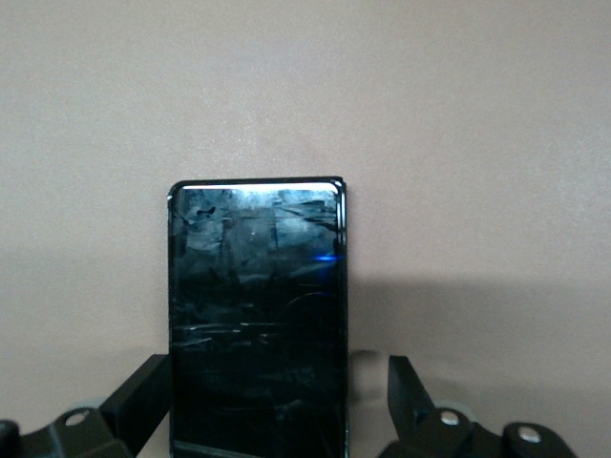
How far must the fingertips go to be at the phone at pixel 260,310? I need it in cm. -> 3.7 cm from the fingertips.
